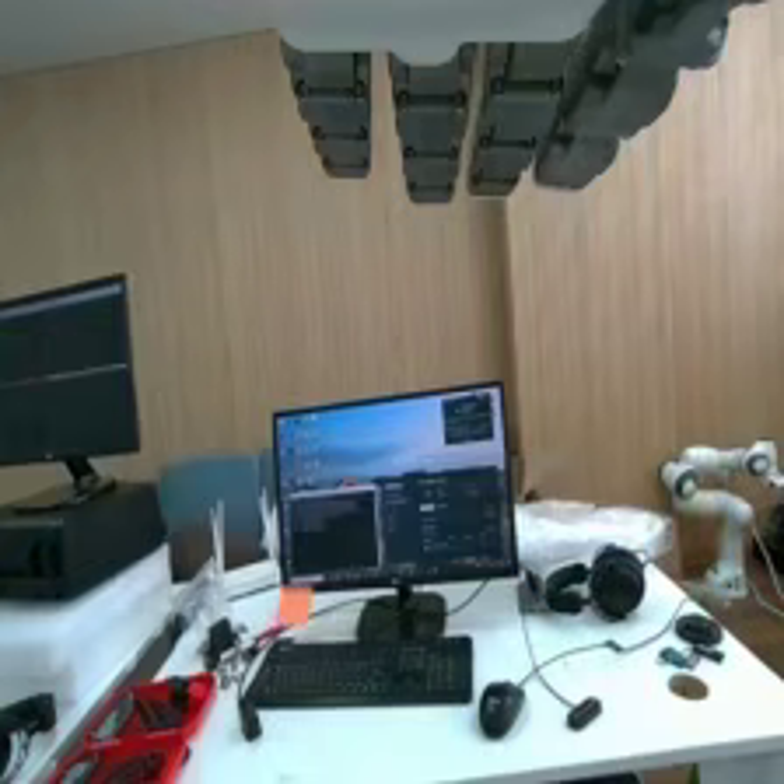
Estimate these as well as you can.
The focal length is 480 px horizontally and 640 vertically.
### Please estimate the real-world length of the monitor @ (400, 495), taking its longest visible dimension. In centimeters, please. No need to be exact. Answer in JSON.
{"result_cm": 52}

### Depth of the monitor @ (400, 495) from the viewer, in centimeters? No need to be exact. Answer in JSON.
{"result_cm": 109}

